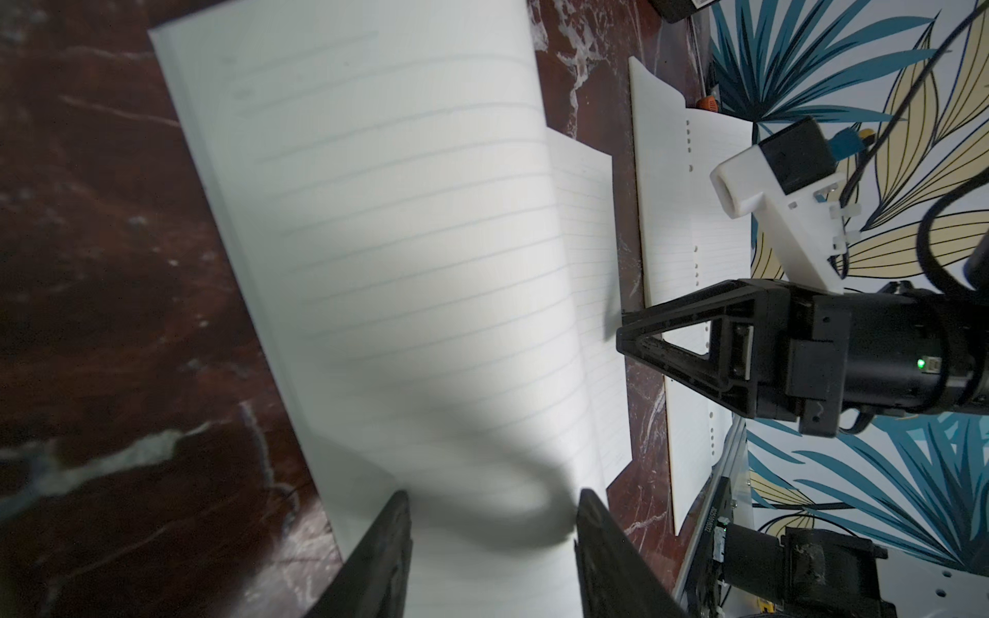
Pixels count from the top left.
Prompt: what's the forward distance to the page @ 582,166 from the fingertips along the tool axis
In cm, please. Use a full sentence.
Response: Measured along the approach axis, the fingertips are short of the page @ 582,166 by 17.3 cm.

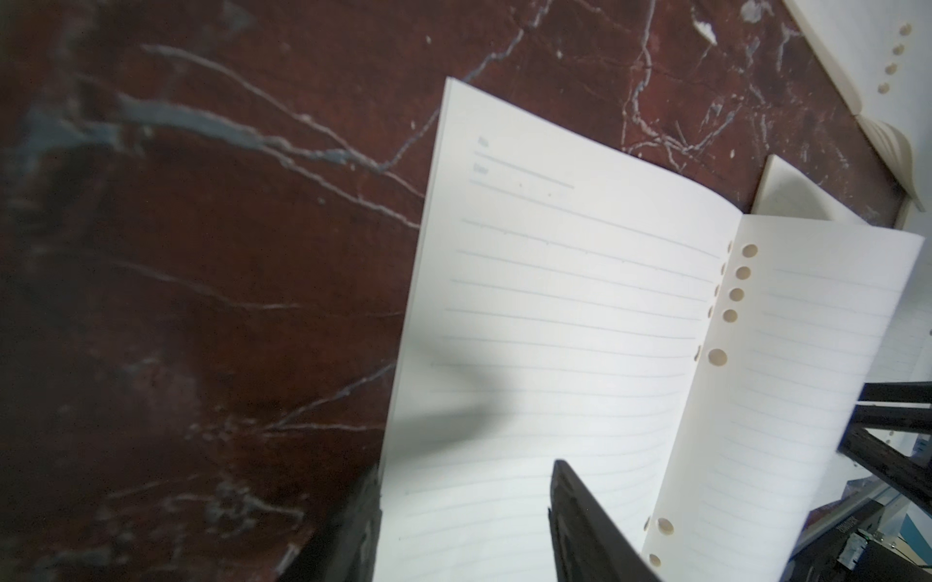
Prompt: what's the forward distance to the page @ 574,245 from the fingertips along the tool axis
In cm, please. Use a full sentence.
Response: Measured along the approach axis, the fingertips are short of the page @ 574,245 by 4.3 cm.

